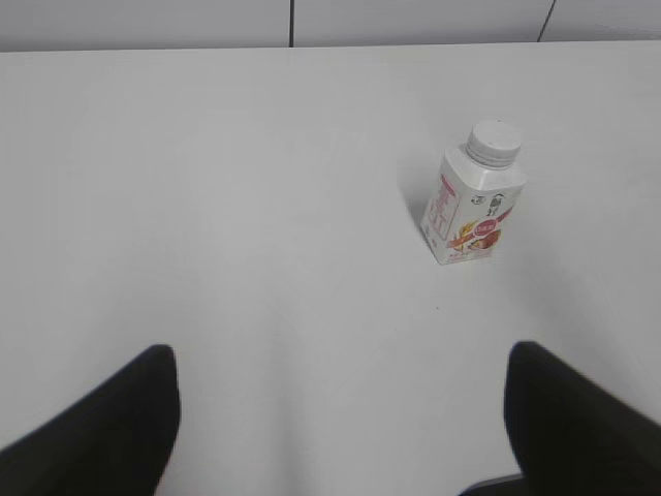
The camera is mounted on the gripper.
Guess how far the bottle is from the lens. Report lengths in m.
0.360 m

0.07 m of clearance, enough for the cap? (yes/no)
Yes

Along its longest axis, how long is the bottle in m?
0.118 m

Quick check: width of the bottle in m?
0.056 m

